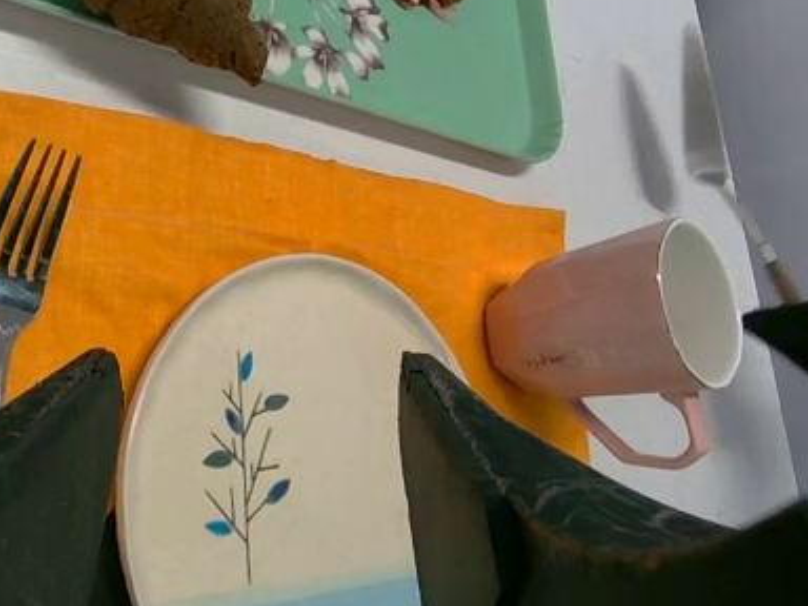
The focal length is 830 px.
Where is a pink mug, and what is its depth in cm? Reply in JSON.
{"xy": [632, 312], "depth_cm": 38.6}
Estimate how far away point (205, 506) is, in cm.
31.9
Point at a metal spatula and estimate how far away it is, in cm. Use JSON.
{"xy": [708, 154], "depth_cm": 72.6}
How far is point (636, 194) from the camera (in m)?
0.622
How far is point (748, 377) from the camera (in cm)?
68.7
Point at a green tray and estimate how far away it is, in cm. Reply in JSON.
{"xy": [463, 74], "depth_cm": 50.5}
